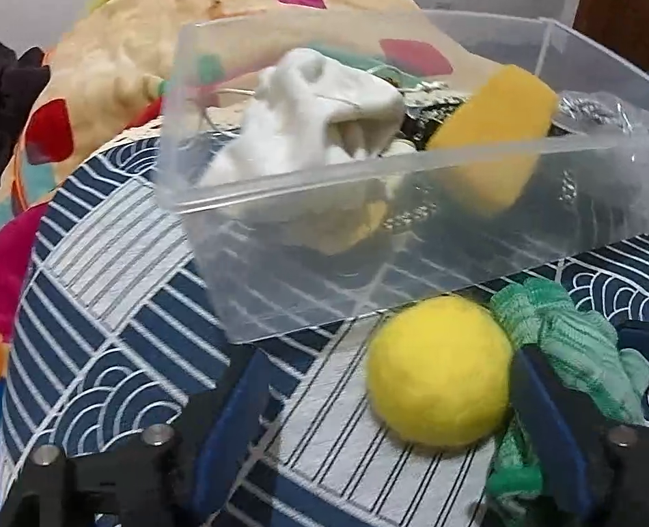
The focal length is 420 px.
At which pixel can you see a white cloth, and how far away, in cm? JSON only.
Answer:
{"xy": [314, 109], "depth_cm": 14.1}

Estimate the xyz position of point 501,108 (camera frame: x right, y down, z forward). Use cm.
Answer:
(6.9, -6.1, 14.7)

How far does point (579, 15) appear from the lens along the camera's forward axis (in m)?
1.645

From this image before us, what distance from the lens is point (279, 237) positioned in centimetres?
11.5

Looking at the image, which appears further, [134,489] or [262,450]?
[262,450]

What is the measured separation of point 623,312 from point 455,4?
6.170ft

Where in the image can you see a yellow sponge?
[499,137]

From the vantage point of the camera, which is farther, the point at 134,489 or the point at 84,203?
the point at 84,203

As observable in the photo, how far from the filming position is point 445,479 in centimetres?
12.1

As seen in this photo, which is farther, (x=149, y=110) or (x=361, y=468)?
(x=149, y=110)

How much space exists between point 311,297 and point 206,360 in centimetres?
4.7

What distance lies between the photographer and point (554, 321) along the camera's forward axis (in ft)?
0.367

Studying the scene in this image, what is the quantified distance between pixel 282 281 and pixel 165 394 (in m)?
0.062

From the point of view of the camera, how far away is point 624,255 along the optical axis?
0.597 ft

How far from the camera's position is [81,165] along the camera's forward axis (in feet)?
0.790

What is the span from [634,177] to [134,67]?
0.595m

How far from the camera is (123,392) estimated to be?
0.140 m

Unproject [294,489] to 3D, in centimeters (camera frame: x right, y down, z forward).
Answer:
(-1.2, 7.3, 12.2)

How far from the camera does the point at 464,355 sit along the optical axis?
11.1cm

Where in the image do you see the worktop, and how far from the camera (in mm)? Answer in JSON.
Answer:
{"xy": [116, 347], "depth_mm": 151}
